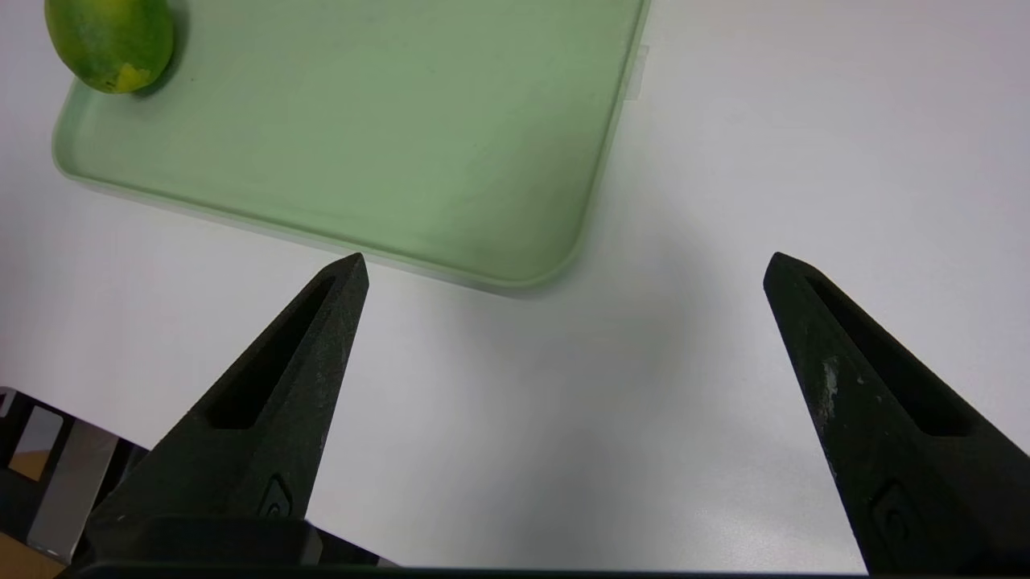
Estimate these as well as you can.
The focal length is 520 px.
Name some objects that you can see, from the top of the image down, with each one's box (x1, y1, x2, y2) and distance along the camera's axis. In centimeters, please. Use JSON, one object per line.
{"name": "green tray", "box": [53, 0, 648, 286], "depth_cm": 28.2}
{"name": "green mango", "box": [44, 0, 174, 93], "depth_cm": 30.8}

